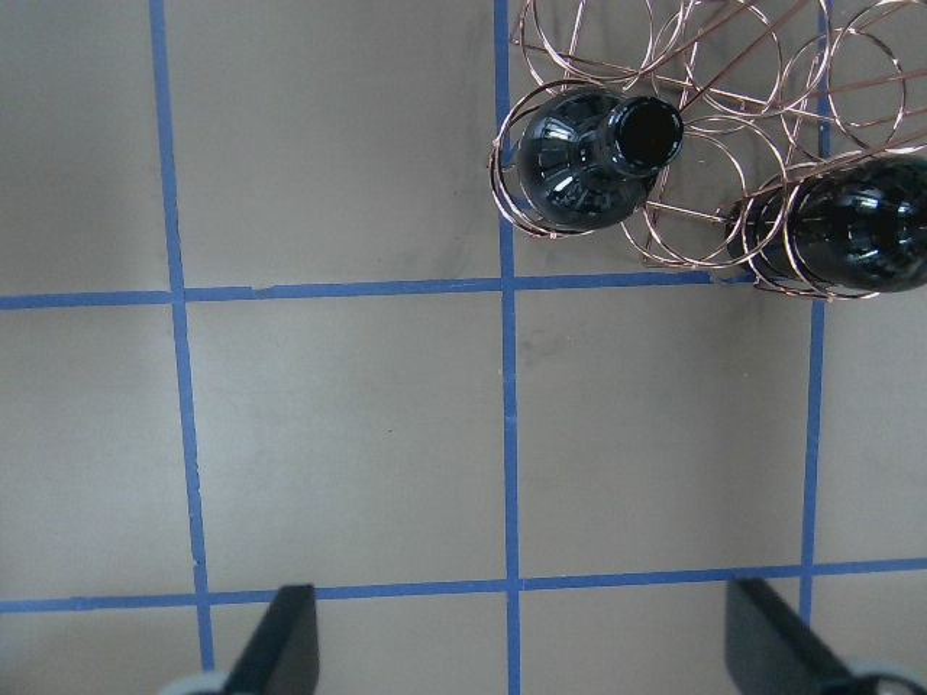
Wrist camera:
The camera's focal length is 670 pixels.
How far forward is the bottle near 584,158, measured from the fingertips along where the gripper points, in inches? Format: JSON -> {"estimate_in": 6.6}
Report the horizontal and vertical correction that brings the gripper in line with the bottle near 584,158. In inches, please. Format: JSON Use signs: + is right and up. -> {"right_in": 1.7, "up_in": 5.0}
